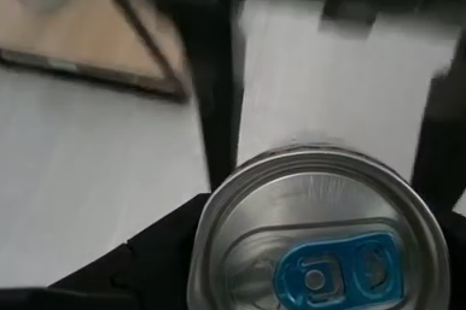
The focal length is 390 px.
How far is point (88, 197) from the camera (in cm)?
34.1
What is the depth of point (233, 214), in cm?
8.3
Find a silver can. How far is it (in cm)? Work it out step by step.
Location: (319, 275)
Endpoints: (193, 252), (446, 252)
Size in pixels = 446 - 193 = 253 px
Physical size ≈ 5.2 cm
Depth = focal length * physical size / size in pixels = 390 * 5.2 / 253 = 8.0 cm
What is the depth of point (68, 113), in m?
0.368
